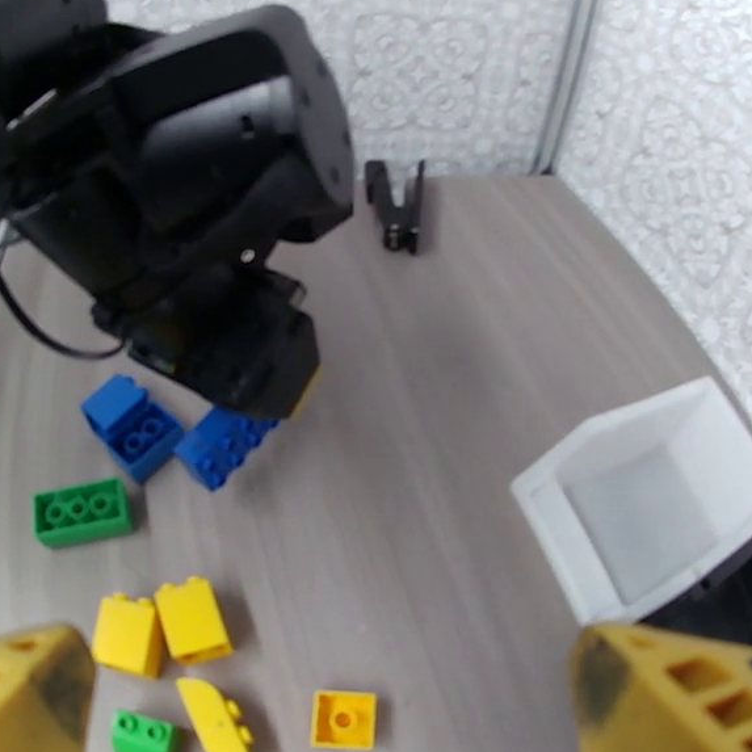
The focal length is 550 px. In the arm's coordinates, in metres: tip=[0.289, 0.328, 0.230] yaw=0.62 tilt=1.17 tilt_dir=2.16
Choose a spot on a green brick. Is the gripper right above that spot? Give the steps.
Green brick: at (87, 512)
Where the gripper would land: (318, 732)
Error right in the image ≈ -0.148 m
Error up in the image ≈ 0.123 m
Image right, in the arm's axes = (cos(yaw), sin(yaw)) = (cos(0.62), sin(0.62)) = (0.814, 0.581)
Image up, in the arm's axes = (-sin(yaw), cos(yaw)) = (-0.581, 0.814)
Move = error right × image right + error up × image up = -0.148 × (0.814, 0.581) + 0.123 × (-0.581, 0.814) = (-0.192, 0.014) m
New position = tip + move = (0.289, 0.328) + (-0.192, 0.014) = (0.097, 0.342) m
Distance to move = √((-0.192)² + 0.014²) = 0.193 m
Lined up (within 0.02 m)? 0.193 ≥ 0.02, so no
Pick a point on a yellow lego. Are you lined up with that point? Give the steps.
Yellow lego: at (225, 740)
Where the gripper would land: (318, 732)
Error right in the image ≈ -0.047 m
Error up in the image ≈ -0.008 m
Image right, in the arm's axes = (cos(yaw), sin(yaw)) = (cos(0.62), sin(0.62)) = (0.814, 0.581)
Image up, in the arm's axes = (-sin(yaw), cos(yaw)) = (-0.581, 0.814)
Move = error right × image right + error up × image up = -0.047 × (0.814, 0.581) + (-0.008) × (-0.581, 0.814) = (-0.034, -0.034) m
New position = tip + move = (0.289, 0.328) + (-0.034, -0.034) = (0.255, 0.294) m
Distance to move = √((-0.034)² + (-0.034)²) = 0.048 m
Lined up (within 0.02 m)? 0.048 ≥ 0.02, so no
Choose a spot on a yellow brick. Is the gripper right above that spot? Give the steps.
Yellow brick: at (126, 643)
Where the gripper would land: (318, 732)
Error right in the image ≈ -0.105 m
Error up in the image ≈ 0.041 m
Image right, in the arm's axes = (cos(yaw), sin(yaw)) = (cos(0.62), sin(0.62)) = (0.814, 0.581)
Image up, in the arm's axes = (-sin(yaw), cos(yaw)) = (-0.581, 0.814)
Move = error right × image right + error up × image up = -0.105 × (0.814, 0.581) + 0.041 × (-0.581, 0.814) = (-0.109, -0.028) m
New position = tip + move = (0.289, 0.328) + (-0.109, -0.028) = (0.180, 0.300) m
Distance to move = √((-0.109)² + (-0.028)²) = 0.113 m
Lined up (within 0.02 m)? 0.113 ≥ 0.02, so no
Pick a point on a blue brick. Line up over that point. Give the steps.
Blue brick: at (214, 449)
Where the gripper would land: (318, 732)
Error right in the image ≈ -0.062 m
Error up in the image ≈ 0.150 m
Image right, in the arm's axes = (cos(yaw), sin(yaw)) = (cos(0.62), sin(0.62)) = (0.814, 0.581)
Image up, in the arm's axes = (-sin(yaw), cos(yaw)) = (-0.581, 0.814)
Move = error right × image right + error up × image up = -0.062 × (0.814, 0.581) + 0.150 × (-0.581, 0.814) = (-0.138, 0.086) m
New position = tip + move = (0.289, 0.328) + (-0.138, 0.086) = (0.151, 0.414) m
Distance to move = √((-0.138)² + 0.086²) = 0.163 m
Lined up before moving (within 0.02 m)? 0.163 ≥ 0.02, so no
